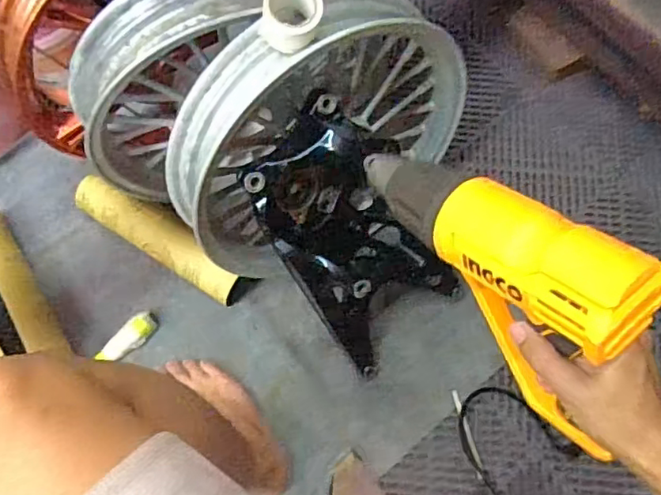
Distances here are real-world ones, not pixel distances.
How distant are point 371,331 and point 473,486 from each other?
0.242 meters

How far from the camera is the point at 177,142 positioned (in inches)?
23.93

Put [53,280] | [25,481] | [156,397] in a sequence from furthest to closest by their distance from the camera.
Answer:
[53,280]
[156,397]
[25,481]

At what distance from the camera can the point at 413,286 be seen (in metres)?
0.800

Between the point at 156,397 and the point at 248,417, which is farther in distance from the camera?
the point at 248,417

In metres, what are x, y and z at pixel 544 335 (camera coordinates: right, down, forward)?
(0.152, 0.062, 0.407)

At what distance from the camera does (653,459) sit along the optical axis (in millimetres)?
371

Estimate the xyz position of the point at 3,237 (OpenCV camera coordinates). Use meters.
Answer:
(-0.469, -0.015, 0.853)

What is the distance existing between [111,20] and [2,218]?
42.9 cm

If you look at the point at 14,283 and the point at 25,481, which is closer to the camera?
the point at 25,481

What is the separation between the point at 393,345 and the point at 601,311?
490 millimetres

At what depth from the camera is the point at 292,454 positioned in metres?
0.768

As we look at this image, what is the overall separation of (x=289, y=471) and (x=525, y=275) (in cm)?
50.6

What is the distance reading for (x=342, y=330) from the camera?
787 mm

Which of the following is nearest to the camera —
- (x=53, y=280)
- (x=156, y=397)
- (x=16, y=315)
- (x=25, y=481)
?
(x=25, y=481)

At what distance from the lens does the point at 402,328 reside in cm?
79.9

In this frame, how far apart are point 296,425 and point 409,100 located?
453mm

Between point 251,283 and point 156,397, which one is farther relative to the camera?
point 251,283

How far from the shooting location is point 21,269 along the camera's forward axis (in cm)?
84.2

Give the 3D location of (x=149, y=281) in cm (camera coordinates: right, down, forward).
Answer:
(-26.0, 4.8, 84.7)

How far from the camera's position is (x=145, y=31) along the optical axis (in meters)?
0.589

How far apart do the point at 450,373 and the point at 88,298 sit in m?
0.531

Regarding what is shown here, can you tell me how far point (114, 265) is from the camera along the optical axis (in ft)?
2.839
